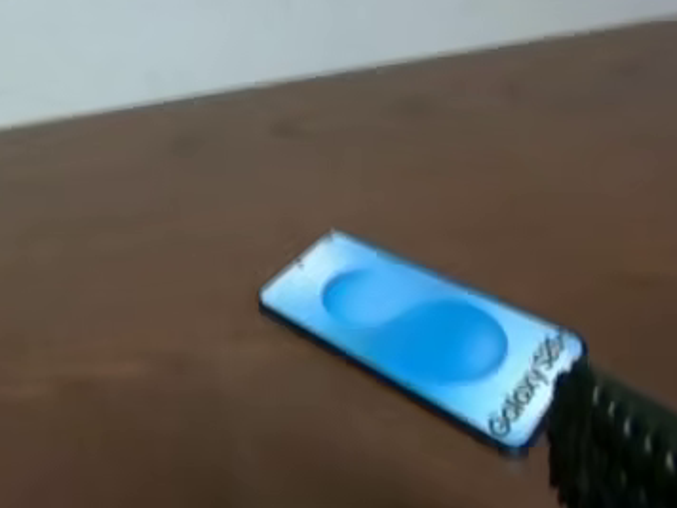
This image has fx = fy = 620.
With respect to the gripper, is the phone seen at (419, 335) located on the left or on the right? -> Right
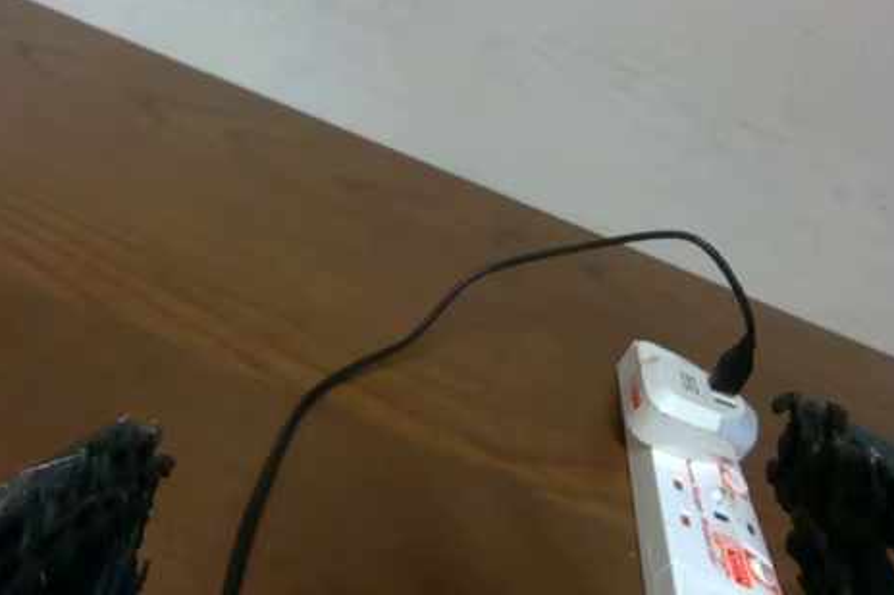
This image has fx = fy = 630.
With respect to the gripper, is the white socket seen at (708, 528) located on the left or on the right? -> Right
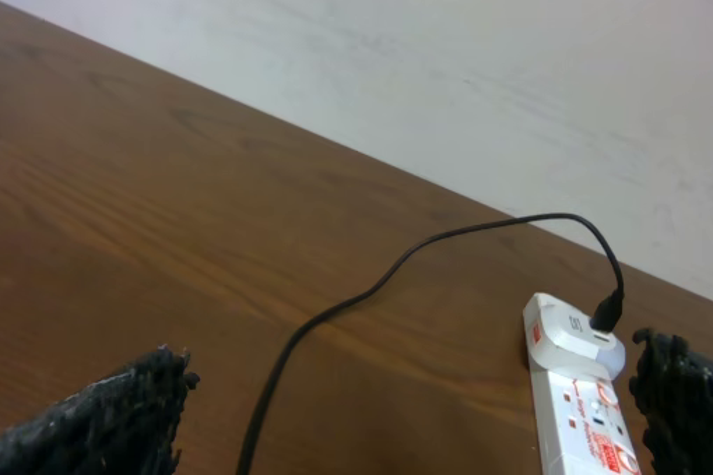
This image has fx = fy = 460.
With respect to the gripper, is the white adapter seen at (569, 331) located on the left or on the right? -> Right
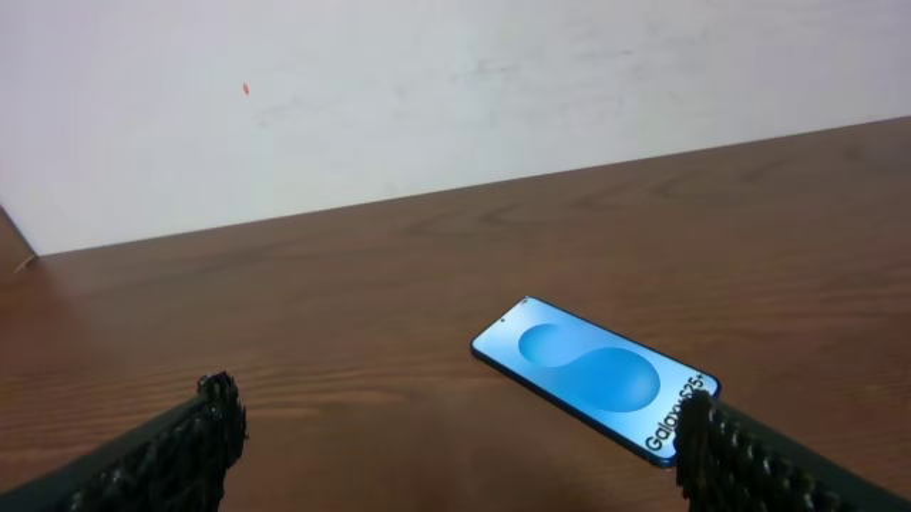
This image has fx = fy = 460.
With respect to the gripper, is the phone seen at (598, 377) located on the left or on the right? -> Right
